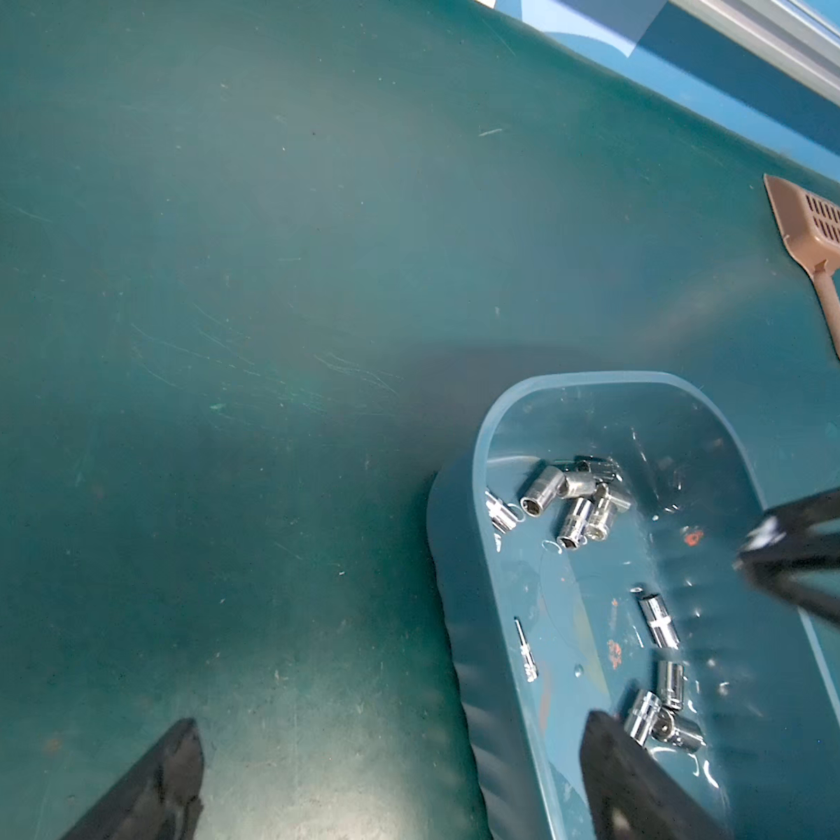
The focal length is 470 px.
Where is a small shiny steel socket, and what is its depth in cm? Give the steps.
Pixel: (542, 491)
Edges: (526, 513), (560, 470)
Size in pixels = √((560 - 526)² + (513 - 470)²) = 55 px
True size ≈ 2.7 cm
Distance from the camera = focal length · true size / size in pixels = 470 · 2.7 / 55 = 23.1 cm
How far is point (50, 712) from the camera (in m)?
0.147
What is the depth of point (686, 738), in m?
0.229
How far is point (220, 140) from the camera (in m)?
0.229
